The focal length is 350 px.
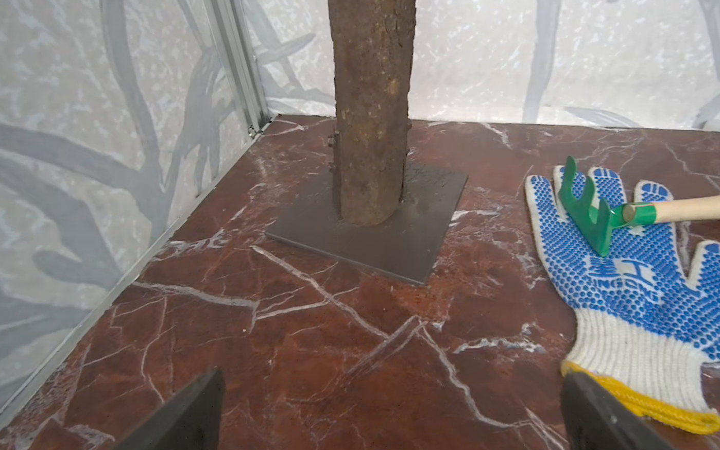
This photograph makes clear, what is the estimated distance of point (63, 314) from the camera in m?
0.31

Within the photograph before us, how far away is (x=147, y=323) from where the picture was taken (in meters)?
0.26

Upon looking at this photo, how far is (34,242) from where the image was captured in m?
0.29

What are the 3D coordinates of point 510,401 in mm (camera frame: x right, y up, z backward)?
(84, -91, -195)

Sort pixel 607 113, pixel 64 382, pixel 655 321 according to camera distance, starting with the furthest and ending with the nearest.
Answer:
1. pixel 607 113
2. pixel 64 382
3. pixel 655 321

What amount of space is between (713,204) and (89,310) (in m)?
0.53

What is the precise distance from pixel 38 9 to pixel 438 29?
369mm

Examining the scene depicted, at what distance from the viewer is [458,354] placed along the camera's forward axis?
21.7cm

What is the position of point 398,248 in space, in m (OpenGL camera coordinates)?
(0.032, -0.017, -0.281)

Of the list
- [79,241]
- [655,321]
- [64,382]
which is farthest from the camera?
[79,241]

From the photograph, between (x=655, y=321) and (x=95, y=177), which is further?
(x=95, y=177)

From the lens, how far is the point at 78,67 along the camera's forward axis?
0.982 ft

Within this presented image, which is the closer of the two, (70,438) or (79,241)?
(70,438)

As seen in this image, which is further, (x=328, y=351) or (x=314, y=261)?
(x=314, y=261)

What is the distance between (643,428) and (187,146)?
45.4 cm

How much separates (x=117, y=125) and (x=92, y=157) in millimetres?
36

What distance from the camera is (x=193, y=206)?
1.143ft

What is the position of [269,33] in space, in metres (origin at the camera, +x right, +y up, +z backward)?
(-0.119, 0.238, -0.453)

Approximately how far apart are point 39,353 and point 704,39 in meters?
0.69

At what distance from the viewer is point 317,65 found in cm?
46.5

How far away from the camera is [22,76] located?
0.876 feet

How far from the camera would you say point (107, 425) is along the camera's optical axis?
0.21m

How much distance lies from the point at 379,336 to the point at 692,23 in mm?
458
